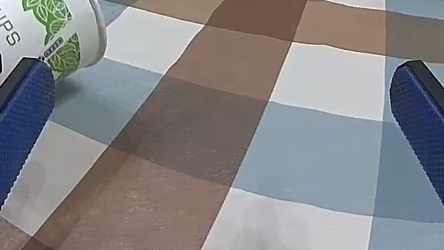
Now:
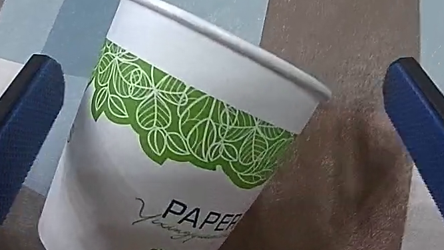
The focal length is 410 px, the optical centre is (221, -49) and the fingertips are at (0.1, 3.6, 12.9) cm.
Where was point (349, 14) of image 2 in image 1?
[204, 117]
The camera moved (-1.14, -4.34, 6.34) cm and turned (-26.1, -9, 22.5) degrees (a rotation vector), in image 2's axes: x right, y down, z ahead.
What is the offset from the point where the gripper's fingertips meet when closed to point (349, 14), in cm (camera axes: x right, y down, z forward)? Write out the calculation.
Same point in image 1: (204, 117)
Lens distortion: too large to triangulate
Depth ~ 15.8 cm
Right of the camera ~ 5.2 cm
Down from the camera ~ 2.5 cm
Offset = (right, down, depth) - fingertips = (5.2, 2.5, 15.8) - (0.1, 3.6, 12.9) = (5.1, -1.1, 2.9) cm
Between the fingers? no
